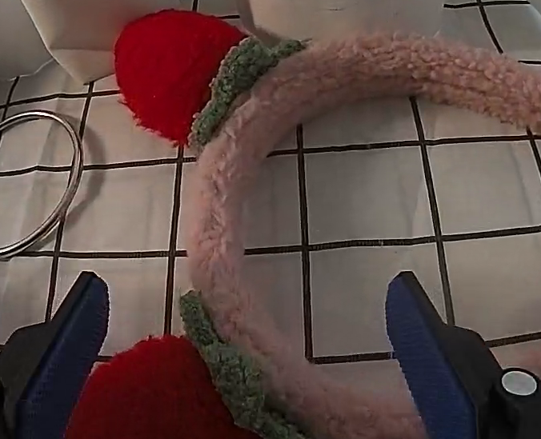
Input: how much farther is the headband at (230, 198) compared to pixel (460, 377)
(in m)
Output: approx. 0.066 m
Input: How much distance separates the camera from pixel (158, 248), in m?
Output: approx. 0.177 m
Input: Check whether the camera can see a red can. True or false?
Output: false
Input: what depth is pixel (438, 299) at
(in m)
Output: approx. 0.157 m
